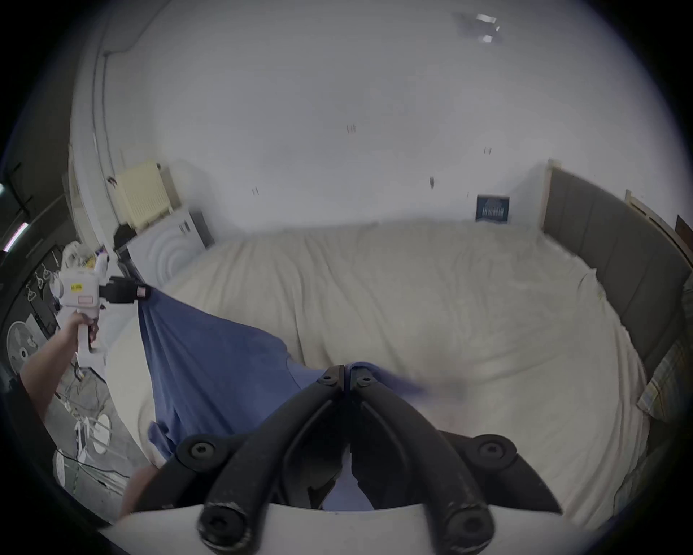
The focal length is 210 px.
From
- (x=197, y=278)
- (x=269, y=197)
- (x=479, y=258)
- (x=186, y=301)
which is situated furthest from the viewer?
(x=269, y=197)

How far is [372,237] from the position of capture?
840mm

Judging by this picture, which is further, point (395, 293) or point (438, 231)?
point (438, 231)

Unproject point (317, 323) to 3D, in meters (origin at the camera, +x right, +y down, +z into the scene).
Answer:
(-0.073, 0.113, 0.501)

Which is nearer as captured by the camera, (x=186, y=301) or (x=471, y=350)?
(x=471, y=350)

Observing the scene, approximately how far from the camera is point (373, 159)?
84.1 centimetres

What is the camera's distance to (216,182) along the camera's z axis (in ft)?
3.66

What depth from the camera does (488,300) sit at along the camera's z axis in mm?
439

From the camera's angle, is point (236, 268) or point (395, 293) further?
point (236, 268)

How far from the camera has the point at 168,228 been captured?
39.50 inches

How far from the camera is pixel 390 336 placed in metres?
0.43

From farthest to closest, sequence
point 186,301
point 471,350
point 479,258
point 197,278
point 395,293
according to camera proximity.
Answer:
point 197,278 > point 186,301 > point 479,258 > point 395,293 > point 471,350

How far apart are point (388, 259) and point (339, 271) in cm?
16.8

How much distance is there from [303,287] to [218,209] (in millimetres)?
1129

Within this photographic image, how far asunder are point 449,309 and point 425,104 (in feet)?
2.73

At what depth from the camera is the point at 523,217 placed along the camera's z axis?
29.75 inches

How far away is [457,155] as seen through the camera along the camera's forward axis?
0.72 m

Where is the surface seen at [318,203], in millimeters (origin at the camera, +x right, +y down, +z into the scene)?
(-150, -396, 1050)

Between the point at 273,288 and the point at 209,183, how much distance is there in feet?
3.61

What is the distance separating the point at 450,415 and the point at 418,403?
0.06 m

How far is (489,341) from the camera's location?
0.35m

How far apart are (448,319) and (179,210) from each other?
165.2 cm

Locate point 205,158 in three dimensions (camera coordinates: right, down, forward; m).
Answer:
(-0.947, -0.799, 1.014)
